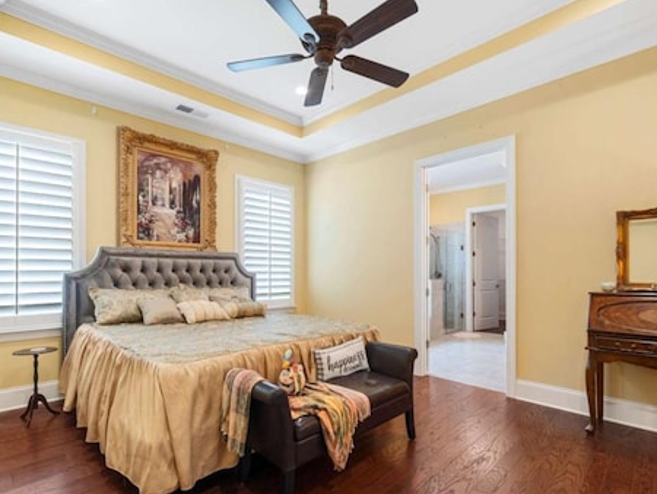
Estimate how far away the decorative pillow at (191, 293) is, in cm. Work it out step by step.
Edge pixels: (170, 293), (208, 290)
Actual size ≈ 39.1 cm
Size in the image = √((208 − 170)² + (293 − 290)²) = 38 px
Focal length ≈ 360 px
Depth = focal length × actual size ÷ size in the image = 360 × 39.1 ÷ 38 = 370.4 cm
